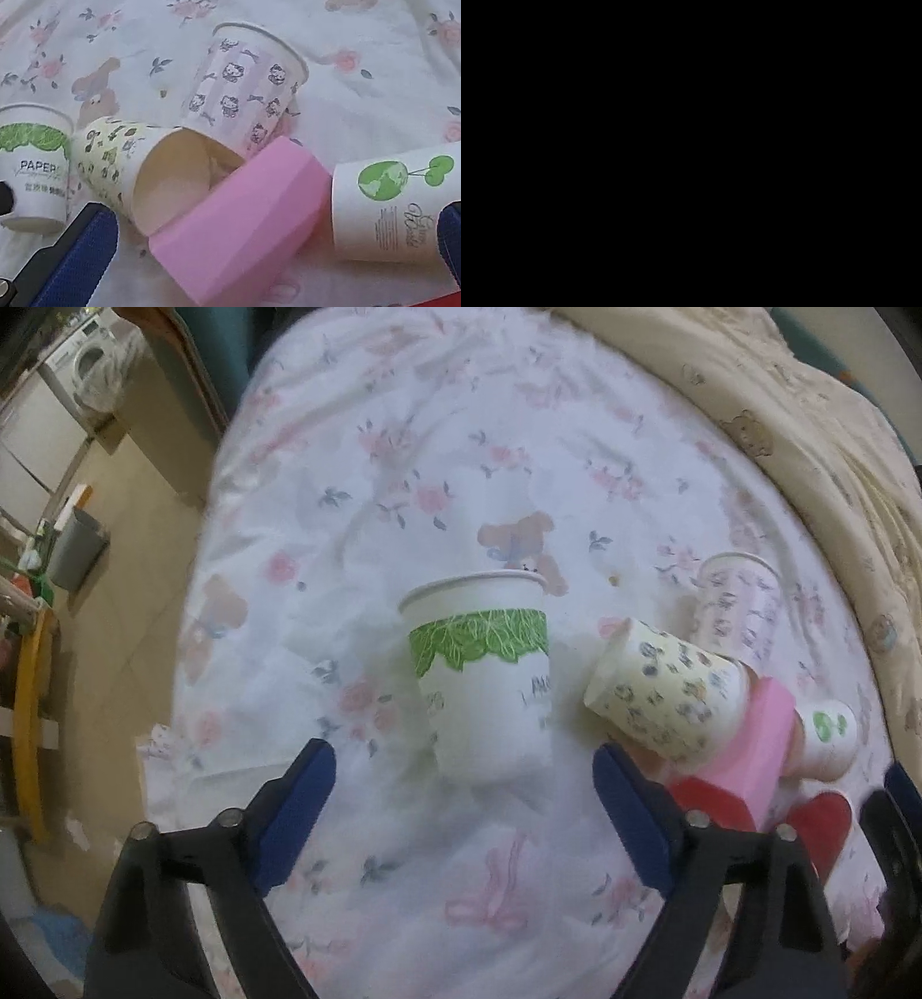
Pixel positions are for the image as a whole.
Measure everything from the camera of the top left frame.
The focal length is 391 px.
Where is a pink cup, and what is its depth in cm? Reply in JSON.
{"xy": [241, 231], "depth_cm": 18.1}
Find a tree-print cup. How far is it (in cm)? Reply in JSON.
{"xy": [413, 206], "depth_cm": 16.8}
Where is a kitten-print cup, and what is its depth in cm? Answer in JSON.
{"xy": [244, 86], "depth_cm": 22.1}
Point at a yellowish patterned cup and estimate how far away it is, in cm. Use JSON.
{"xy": [140, 174], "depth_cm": 19.5}
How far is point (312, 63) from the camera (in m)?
0.297
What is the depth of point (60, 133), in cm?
25.9
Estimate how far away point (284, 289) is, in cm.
20.7
